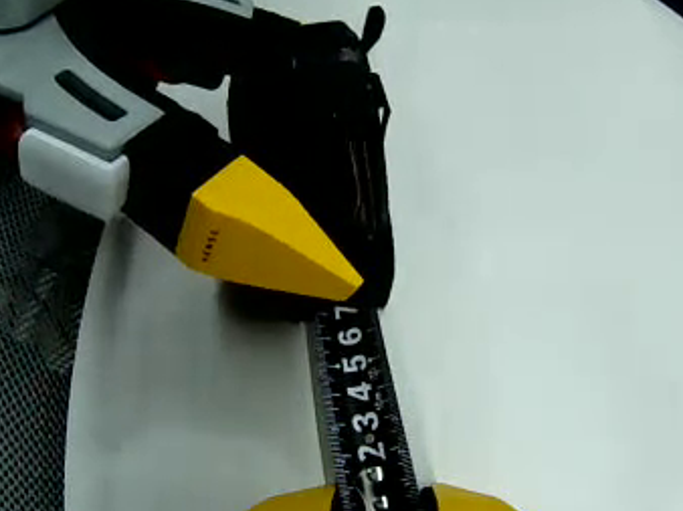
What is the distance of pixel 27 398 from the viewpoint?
6.25 inches

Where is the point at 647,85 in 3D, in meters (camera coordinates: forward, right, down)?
(0.228, 0.212, -0.125)

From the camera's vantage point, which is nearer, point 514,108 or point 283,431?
point 283,431

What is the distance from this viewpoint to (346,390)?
119 mm

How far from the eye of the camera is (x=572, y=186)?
0.18 m

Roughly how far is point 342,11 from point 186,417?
31.7cm

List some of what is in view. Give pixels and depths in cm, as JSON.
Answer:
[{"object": "case", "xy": [322, 148], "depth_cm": 12.1}, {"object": "blade", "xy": [354, 390], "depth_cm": 11.8}]

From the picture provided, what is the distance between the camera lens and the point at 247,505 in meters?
0.12

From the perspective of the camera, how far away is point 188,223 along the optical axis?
110 mm

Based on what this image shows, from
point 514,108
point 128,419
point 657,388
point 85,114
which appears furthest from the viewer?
point 514,108

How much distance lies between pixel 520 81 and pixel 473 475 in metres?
0.22

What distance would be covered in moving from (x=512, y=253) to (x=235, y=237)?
11.1 cm

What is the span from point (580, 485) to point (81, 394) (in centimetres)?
19.6

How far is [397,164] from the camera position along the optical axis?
0.655ft

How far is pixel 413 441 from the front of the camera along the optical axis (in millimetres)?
129

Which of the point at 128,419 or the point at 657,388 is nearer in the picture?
the point at 657,388

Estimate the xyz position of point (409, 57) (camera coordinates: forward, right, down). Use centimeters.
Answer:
(25.5, 4.1, -12.9)

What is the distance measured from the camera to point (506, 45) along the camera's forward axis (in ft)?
0.85
